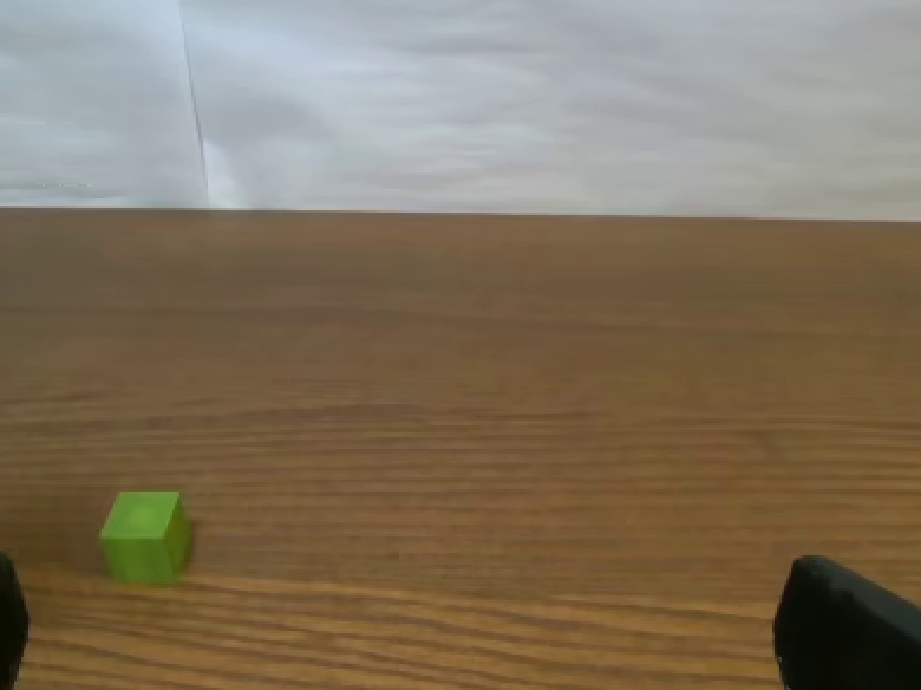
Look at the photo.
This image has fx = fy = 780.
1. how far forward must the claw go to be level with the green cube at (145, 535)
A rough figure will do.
16 cm
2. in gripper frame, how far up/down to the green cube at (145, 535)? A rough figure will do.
down by 13 cm
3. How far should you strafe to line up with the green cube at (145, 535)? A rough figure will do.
left by 10 cm
